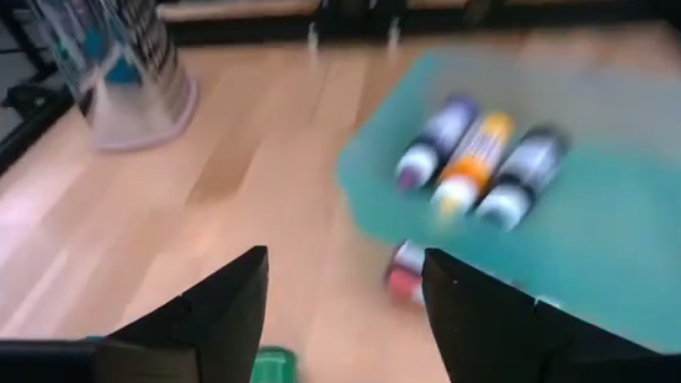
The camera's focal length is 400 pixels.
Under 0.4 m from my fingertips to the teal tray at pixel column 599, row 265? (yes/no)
Yes
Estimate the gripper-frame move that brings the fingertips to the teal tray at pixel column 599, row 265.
Right 0.189 m, down 0.082 m and forward 0.141 m
